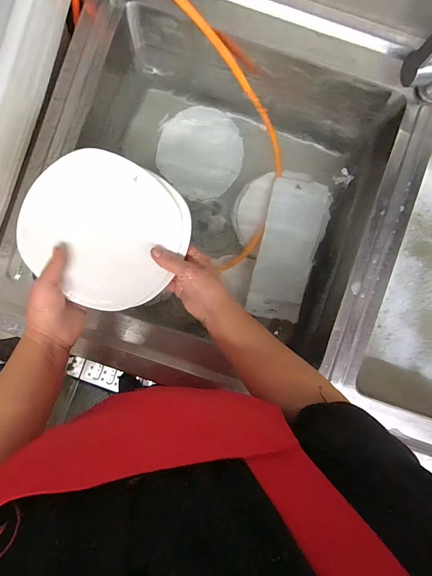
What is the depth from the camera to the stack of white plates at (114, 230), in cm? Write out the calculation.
Edge pixels: (25, 195), (172, 278)
Real size across the view ~ 22.4 cm
Apparent size = sqrt((172 - 25)**2 + (278 - 195)**2) = 169 px
Focal length ~ 320 px
Distance = focal length * real size / apparent size = 320 * 22.4 / 169 = 42.4 cm
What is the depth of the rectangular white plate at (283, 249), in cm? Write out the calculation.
Edge pixels: (306, 180), (273, 319)
Real size across the view ~ 29.6 cm
Apparent size = sqrt((306 - 273)**2 + (319 - 180)**2) = 143 px
Distance = focal length * real size / apparent size = 320 * 29.6 / 143 = 66.2 cm
